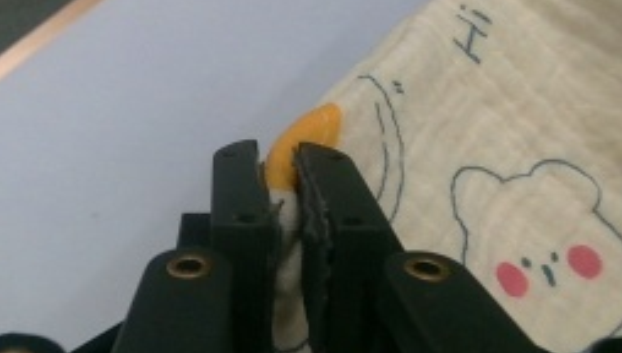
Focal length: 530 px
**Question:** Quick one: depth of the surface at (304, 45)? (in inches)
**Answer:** Roughly 12.8in

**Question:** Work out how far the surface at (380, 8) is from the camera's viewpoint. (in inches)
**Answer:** Roughly 13.4in

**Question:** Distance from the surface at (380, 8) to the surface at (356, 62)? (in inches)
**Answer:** Roughly 1.8in

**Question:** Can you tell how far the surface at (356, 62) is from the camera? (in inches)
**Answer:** Roughly 12.5in

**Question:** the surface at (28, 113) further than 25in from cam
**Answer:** No

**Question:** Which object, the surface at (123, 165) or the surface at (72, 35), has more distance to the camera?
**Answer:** The surface at (72, 35)

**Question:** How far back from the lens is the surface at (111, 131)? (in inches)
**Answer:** Roughly 11.6in

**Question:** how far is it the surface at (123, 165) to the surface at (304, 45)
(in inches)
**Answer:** Roughly 5.1in

